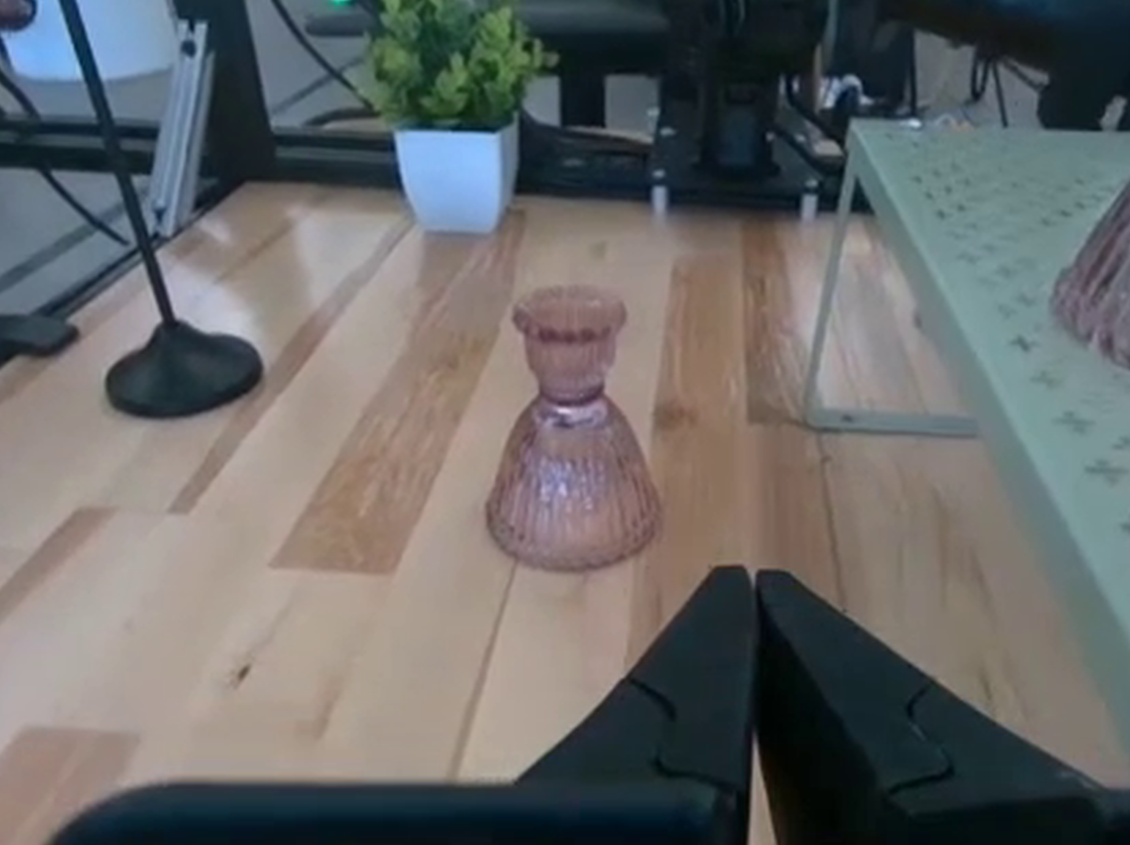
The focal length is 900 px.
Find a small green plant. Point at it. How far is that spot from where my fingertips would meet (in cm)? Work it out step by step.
Where the fingertips would meet: at (755, 607), depth ≈ 10.9 cm
Small green plant: at (458, 56), depth ≈ 51.4 cm
Ahead = object depth - fingertip depth = 51.4 - 10.9 = 40.5 cm
Right of the fingertips ≈ -13.2 cm
Down from the fingertips ≈ -24.9 cm
Total distance = √(ahead² + right² + down²) = √(40.5² + (-13.2)² + (-24.9)²) = 49.3 cm
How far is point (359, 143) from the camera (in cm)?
65.4
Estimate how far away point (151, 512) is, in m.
0.343
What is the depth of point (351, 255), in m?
0.545
